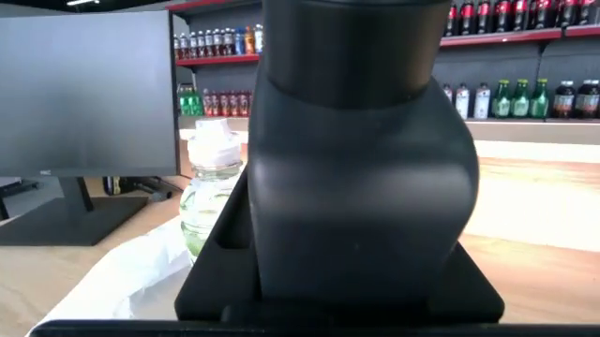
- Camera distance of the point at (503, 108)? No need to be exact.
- 157 cm
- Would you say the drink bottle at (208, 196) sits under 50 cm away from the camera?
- yes
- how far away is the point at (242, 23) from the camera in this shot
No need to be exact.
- 196 cm
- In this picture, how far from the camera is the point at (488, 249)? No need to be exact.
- 45 cm
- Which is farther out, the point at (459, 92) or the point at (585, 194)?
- the point at (459, 92)
